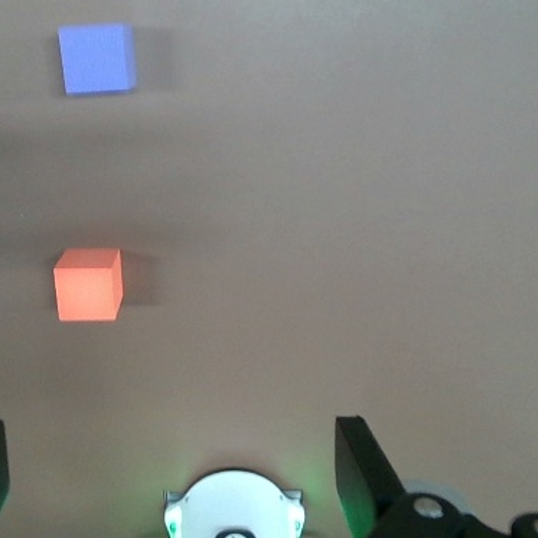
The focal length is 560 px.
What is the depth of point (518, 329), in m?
0.66
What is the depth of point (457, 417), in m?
0.70
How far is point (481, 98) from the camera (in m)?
0.57
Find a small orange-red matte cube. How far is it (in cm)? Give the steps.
Pixel: (87, 273)
Edge pixels: (87, 248), (87, 320)
Apparent span = 320 - 248 = 72 px
Real span: about 8.0 cm
Distance = focal length * real span / apparent span = 560 * 8.0 / 72 = 62.2 cm
